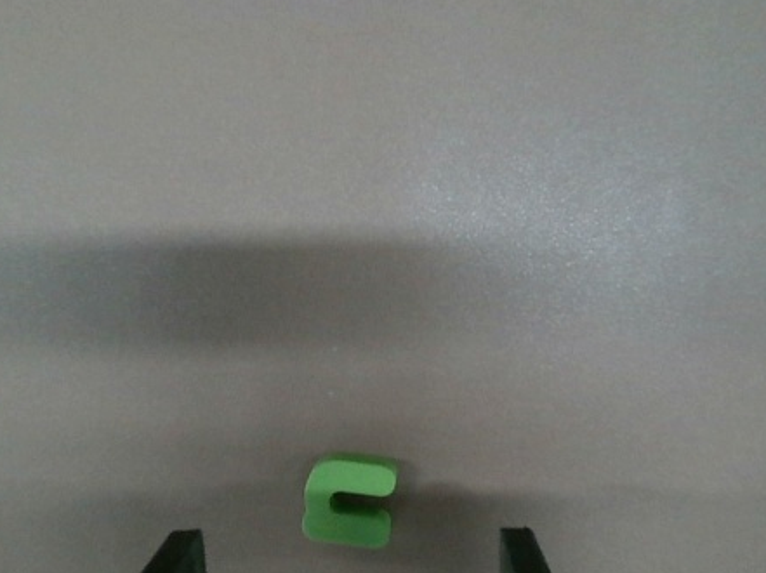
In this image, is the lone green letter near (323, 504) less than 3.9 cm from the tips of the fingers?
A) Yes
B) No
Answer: A) Yes
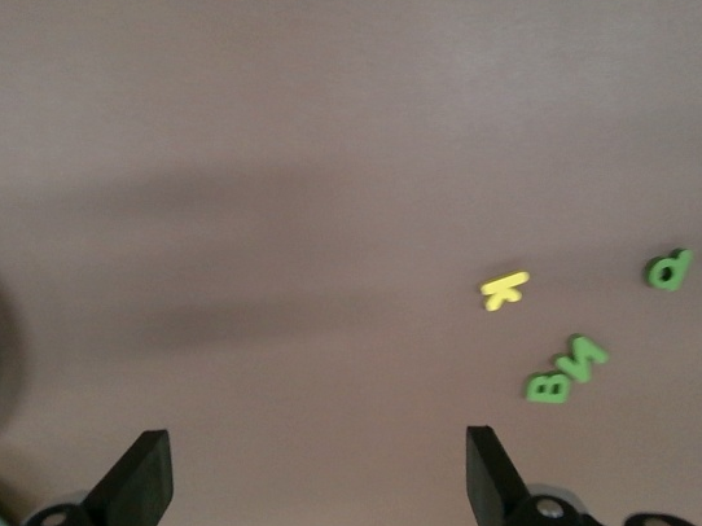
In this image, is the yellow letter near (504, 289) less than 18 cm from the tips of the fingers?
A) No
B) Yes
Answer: A) No
